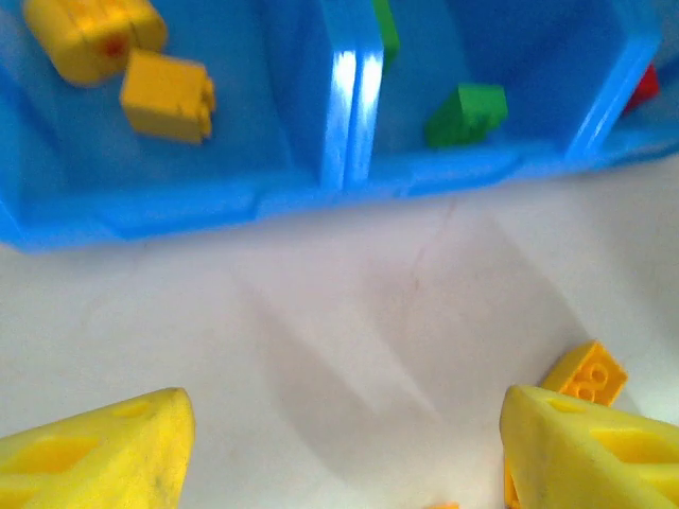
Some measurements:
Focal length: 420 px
Query: Should a gripper that must stay clear of the orange brick at pixel (586, 373) avoid moving right from the green brick at pixel (466, 116), as seen by the camera?
Result: Yes
Query: If the orange brick at pixel (586, 373) slid straight toward the gripper, which way would it move across this image, right or left?
Result: Left
Query: Would a line sliding down from the top of the photo reach the orange brick at pixel (586, 373) before the green brick at pixel (466, 116)?
Result: No
Query: Which half of the photo, right or left, would you crop off to get rid of the part of the tray at pixel (213, 203)?
Result: Left
Query: If you counted objects on each side of the photo's vertical midline, which side's count, right or left, would leave out the green brick at pixel (466, 116)?
Result: Left
Query: Of the right or left border of the picture, which does the tray at pixel (213, 203) sit nearer to?
Result: Left
